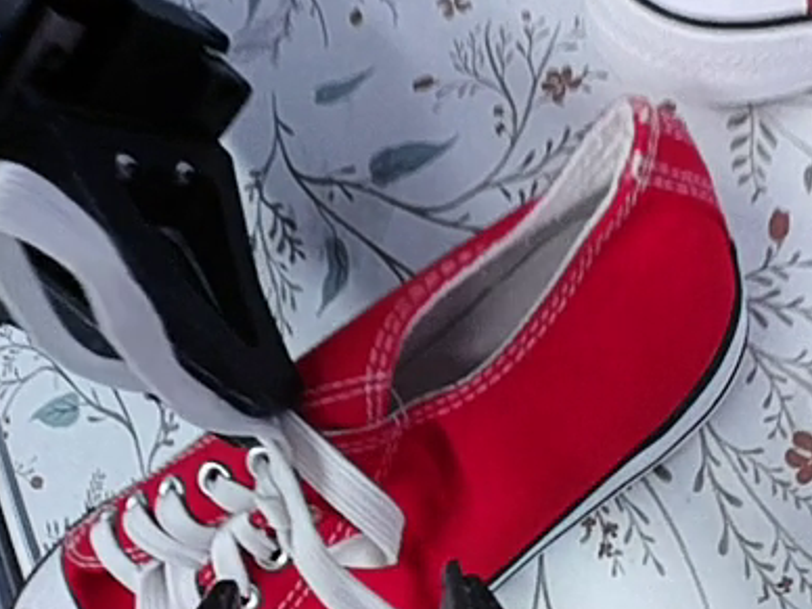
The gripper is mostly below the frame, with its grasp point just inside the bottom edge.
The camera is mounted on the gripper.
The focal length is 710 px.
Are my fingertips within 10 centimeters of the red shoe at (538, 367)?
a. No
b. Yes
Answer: b. Yes
